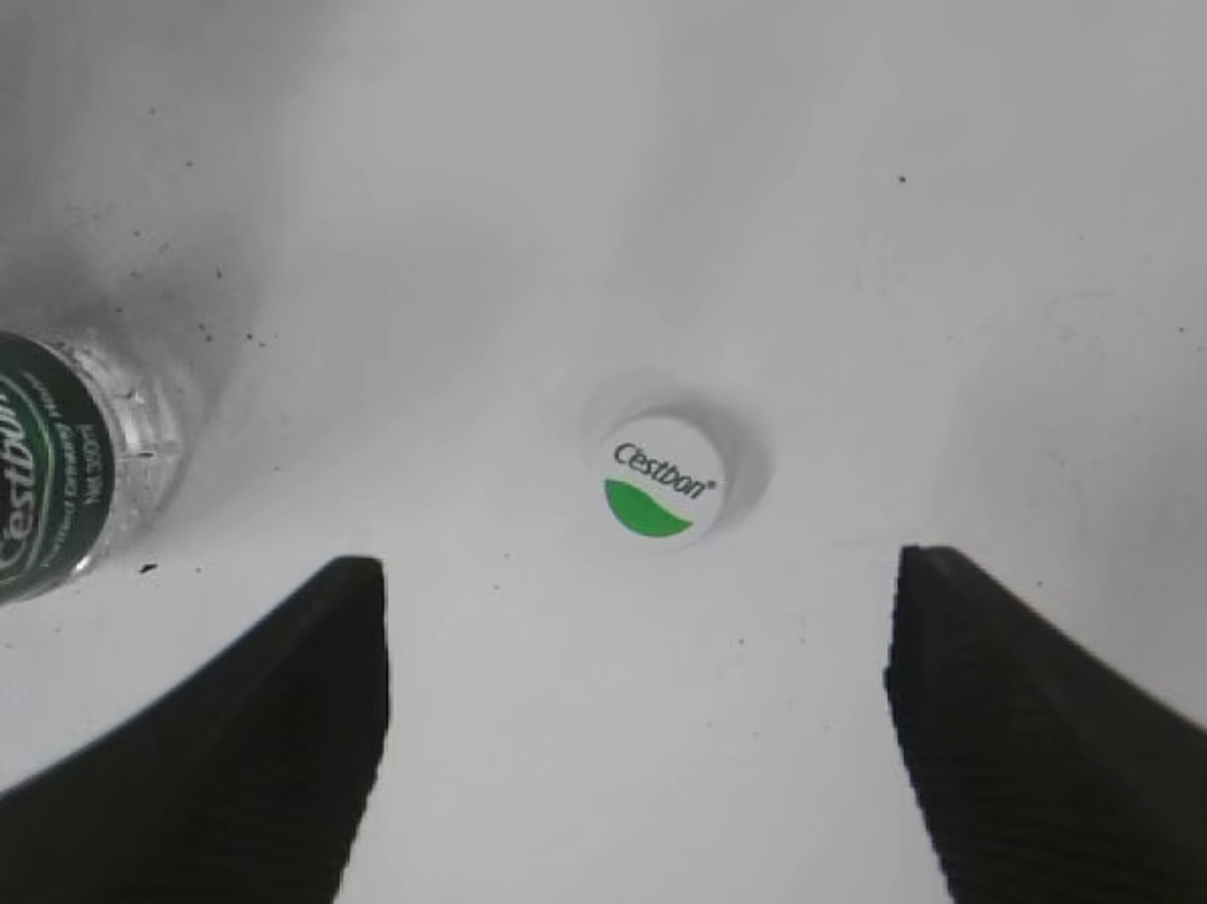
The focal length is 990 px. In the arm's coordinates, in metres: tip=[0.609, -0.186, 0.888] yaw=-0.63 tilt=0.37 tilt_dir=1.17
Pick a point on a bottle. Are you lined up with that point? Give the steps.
Bottle: at (96, 425)
Spot straight below the gripper: (671, 511)
Offset right in the picture ≈ -0.119 m
Offset up in the picture ≈ 0.019 m
Picture right, in the arm's axes = (cos(yaw), sin(yaw)) = (cos(-0.63), sin(-0.63)) = (0.808, -0.589)
Picture up, in the arm's axes = (-sin(yaw), cos(yaw)) = (0.589, 0.808)
Move = offset right × picture right + offset up × picture up = -0.119 × (0.808, -0.589) + 0.019 × (0.589, 0.808) = (-0.085, 0.085) m
Goal = tip + move = (0.609, -0.186) + (-0.085, 0.085) = (0.524, -0.101) m
Length of the move = √((-0.085)² + 0.085²) = 0.120 m
Lined up (within 0.02 m)? 0.120 ≥ 0.02, so no
